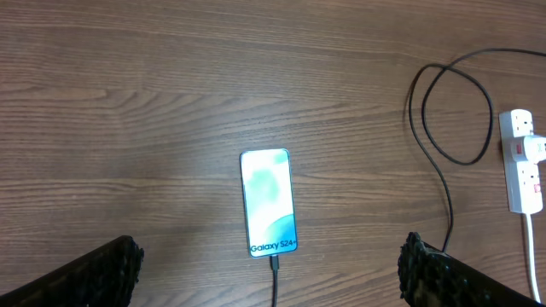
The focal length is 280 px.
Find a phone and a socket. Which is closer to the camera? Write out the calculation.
Phone: pixel (271, 234), depth ≈ 41.8 cm
Socket: pixel (516, 119), depth ≈ 54.8 cm
Comparison: 41.8 < 54.8
Closer to the camera: phone
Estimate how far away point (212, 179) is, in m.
0.410
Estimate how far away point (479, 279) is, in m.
0.066
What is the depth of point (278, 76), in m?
0.450
